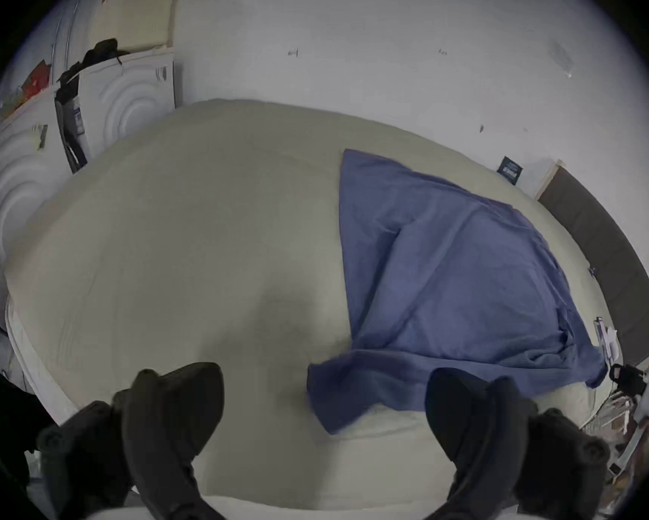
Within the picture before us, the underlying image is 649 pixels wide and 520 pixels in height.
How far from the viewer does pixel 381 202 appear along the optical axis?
30.2cm

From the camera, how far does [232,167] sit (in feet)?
1.062

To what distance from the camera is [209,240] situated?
21.8 cm

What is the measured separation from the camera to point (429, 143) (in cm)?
77.5

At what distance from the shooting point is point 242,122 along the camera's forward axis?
51.2 cm

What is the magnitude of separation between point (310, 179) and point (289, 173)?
36 millimetres

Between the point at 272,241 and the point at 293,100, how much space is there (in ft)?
3.169

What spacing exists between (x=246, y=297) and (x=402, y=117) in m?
1.060

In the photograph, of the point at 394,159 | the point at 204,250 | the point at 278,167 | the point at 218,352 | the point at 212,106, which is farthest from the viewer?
the point at 212,106

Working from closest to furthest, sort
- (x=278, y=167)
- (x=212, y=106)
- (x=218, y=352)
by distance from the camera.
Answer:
(x=218, y=352), (x=278, y=167), (x=212, y=106)

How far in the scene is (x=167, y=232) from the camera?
217 millimetres

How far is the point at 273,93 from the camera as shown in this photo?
32.03 inches

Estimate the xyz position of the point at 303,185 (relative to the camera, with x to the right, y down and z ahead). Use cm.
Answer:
(-3.2, -11.3, 30.9)

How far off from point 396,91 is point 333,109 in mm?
310

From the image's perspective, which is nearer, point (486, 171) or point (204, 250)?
point (204, 250)

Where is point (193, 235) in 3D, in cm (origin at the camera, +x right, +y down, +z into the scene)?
(-15.3, -3.0, 21.9)

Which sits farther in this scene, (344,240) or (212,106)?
(212,106)

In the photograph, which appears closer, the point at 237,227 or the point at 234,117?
the point at 237,227

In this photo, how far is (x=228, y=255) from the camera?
0.211 metres

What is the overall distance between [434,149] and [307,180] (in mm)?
672

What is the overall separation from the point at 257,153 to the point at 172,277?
292 mm

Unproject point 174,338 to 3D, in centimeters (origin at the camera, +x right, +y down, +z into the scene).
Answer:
(-13.3, 6.8, 15.0)

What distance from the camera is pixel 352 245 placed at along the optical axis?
0.807 ft
